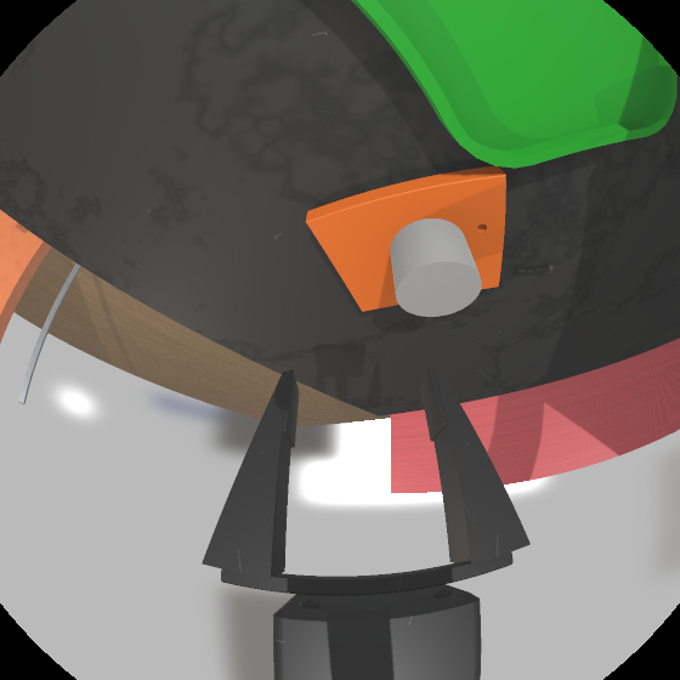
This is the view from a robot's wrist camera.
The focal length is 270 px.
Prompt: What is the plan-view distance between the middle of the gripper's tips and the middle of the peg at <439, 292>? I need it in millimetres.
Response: 40

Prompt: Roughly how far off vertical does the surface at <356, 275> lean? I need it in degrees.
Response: 90

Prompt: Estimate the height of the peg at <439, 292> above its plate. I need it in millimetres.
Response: 31

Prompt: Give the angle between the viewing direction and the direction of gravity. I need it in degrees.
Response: 62

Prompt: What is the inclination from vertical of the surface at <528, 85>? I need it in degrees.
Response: 90

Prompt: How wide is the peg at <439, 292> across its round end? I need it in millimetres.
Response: 44

